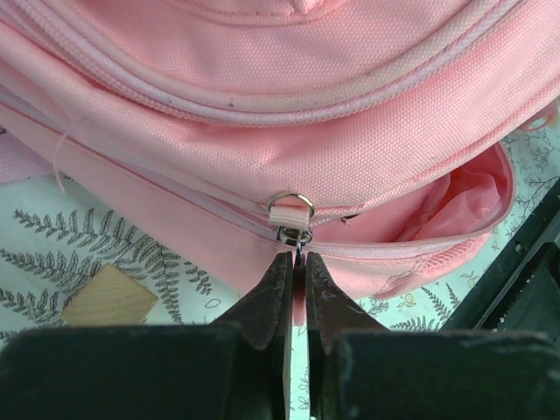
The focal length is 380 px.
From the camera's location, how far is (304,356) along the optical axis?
0.241 metres

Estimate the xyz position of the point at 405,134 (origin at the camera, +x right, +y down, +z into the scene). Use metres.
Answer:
(0.040, -0.024, 0.117)

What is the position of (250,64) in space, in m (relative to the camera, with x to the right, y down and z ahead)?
(-0.009, -0.044, 0.116)

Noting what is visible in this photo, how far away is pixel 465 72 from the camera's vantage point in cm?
10.8

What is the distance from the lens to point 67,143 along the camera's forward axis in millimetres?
167

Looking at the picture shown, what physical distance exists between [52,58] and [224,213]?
0.078 meters

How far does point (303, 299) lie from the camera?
0.406ft

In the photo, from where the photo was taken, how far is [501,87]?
0.112m

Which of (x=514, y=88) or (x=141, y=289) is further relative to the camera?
(x=141, y=289)

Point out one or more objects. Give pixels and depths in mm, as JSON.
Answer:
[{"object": "student bag", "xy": [353, 113], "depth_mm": 119}]

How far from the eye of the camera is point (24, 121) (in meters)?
0.169

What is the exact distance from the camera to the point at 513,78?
0.111 metres

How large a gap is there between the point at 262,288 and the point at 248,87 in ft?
0.203

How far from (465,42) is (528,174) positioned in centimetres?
35.0

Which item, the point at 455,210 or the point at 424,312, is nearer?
the point at 455,210

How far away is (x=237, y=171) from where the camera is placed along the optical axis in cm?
12.6

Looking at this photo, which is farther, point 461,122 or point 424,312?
point 424,312

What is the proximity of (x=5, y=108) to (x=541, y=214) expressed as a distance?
45.3 centimetres
